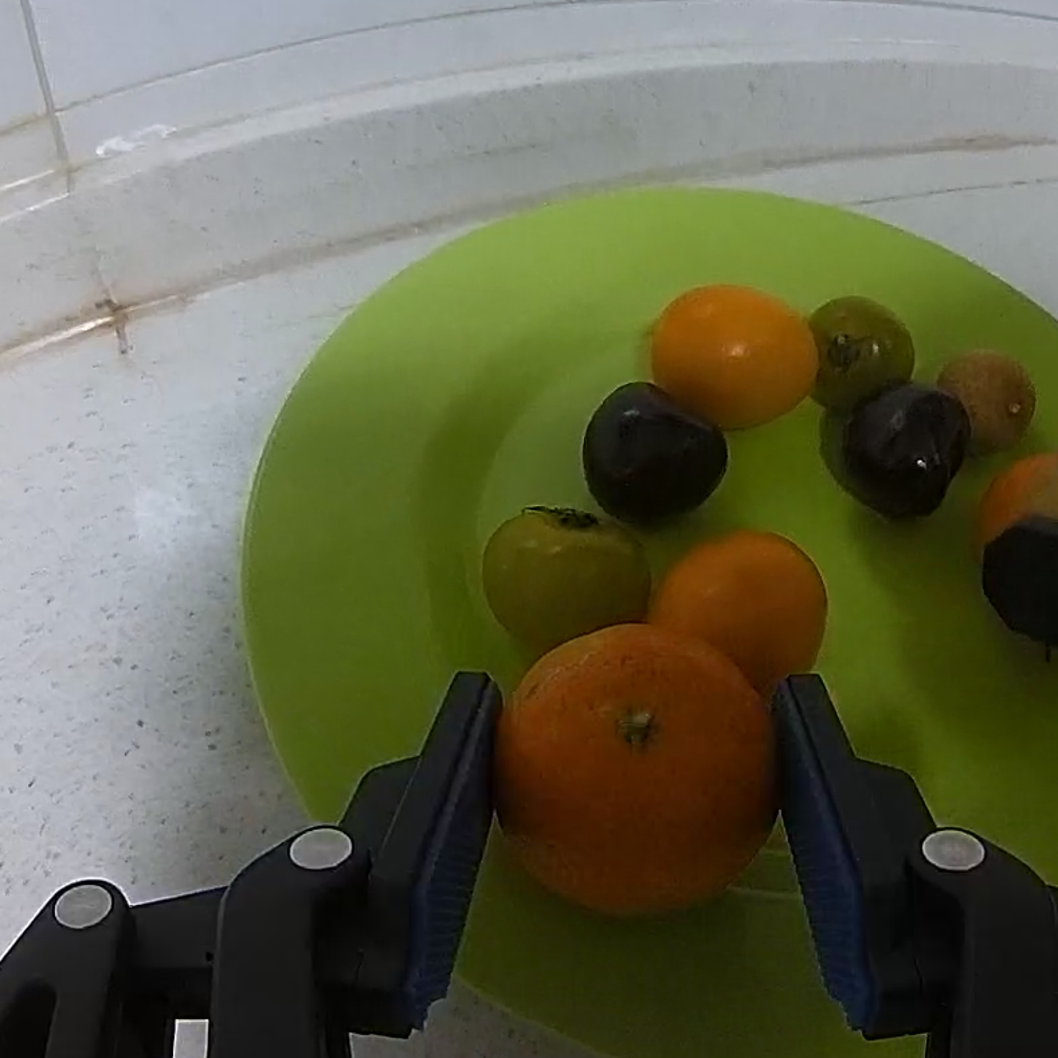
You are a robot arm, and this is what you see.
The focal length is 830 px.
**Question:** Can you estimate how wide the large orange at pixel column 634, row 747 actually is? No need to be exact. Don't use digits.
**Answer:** four centimetres

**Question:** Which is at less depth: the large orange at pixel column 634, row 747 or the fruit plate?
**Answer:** the large orange

